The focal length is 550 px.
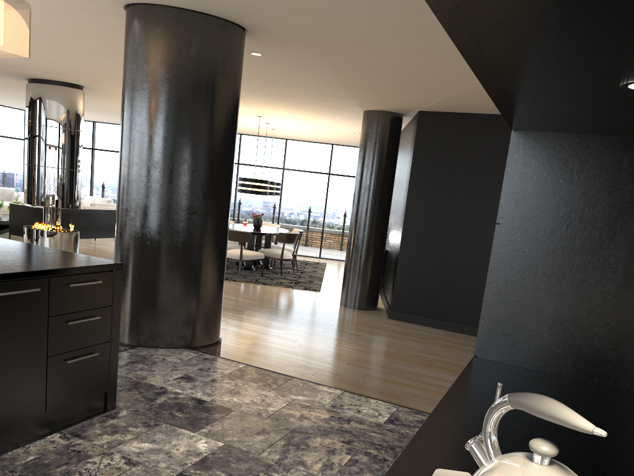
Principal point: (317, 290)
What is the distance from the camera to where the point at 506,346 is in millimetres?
1971

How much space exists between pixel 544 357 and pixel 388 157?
19.3 feet

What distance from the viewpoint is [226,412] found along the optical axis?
10.7 ft

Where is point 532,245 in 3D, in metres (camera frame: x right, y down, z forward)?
(0.75, -0.16, 1.90)

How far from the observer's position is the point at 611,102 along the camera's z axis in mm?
1295

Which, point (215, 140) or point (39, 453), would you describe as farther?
point (215, 140)

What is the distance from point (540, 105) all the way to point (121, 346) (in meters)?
3.71

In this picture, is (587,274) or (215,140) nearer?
(587,274)

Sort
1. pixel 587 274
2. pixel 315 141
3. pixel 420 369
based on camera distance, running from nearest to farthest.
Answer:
pixel 587 274
pixel 420 369
pixel 315 141

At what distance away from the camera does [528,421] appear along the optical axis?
145cm

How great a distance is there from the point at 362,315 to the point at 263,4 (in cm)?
454

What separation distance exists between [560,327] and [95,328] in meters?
2.24

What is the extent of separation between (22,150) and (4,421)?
43.0 ft

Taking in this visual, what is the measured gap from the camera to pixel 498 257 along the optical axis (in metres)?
1.95

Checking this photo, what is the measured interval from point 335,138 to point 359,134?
139 cm

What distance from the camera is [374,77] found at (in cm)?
539

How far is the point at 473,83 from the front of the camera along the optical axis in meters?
5.15

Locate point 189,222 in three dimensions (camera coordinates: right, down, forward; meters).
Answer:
(-0.98, -0.52, 4.20)

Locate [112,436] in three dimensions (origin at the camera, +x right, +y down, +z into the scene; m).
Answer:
(-1.05, 0.75, 2.80)

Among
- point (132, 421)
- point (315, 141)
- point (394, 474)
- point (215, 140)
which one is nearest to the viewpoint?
point (394, 474)

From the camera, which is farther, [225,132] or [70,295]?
[225,132]

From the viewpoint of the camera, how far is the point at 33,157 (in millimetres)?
8213

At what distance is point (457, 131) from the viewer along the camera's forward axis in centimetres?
679
